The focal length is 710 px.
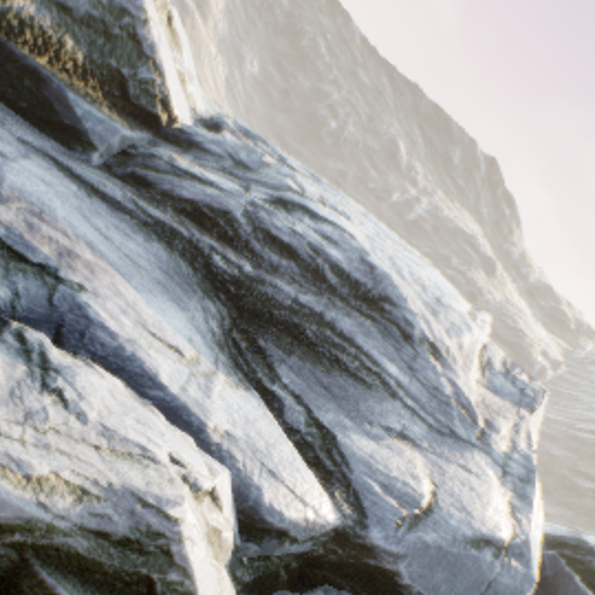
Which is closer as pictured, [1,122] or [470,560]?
[470,560]

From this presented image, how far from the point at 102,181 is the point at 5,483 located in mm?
10379

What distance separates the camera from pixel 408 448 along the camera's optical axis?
14.3 m

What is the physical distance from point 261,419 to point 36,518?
6164mm

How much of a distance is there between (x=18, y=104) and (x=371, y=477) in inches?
440

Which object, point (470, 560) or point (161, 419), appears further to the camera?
point (470, 560)

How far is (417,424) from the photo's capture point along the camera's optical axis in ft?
49.7

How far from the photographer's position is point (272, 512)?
1013 centimetres

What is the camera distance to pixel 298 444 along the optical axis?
1289 cm

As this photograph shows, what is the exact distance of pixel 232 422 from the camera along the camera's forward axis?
441 inches

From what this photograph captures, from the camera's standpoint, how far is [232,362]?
13.8m

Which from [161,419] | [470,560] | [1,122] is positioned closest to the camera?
[161,419]

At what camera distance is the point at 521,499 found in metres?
15.2

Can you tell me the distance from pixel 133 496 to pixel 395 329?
34.5 feet

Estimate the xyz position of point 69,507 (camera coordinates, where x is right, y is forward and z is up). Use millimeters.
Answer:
(-2192, 6418, -2020)

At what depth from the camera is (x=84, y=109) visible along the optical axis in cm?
1640

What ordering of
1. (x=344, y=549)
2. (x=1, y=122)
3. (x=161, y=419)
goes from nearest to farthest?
(x=161, y=419) → (x=344, y=549) → (x=1, y=122)

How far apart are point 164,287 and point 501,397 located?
9.31m

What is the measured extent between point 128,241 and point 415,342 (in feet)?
22.8

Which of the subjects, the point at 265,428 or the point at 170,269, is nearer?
the point at 265,428

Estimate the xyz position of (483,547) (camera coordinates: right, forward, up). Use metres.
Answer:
(3.62, 13.15, -4.88)

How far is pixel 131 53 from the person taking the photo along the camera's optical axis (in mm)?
18403

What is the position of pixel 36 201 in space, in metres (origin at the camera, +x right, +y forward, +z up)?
(-4.57, 12.71, 1.56)
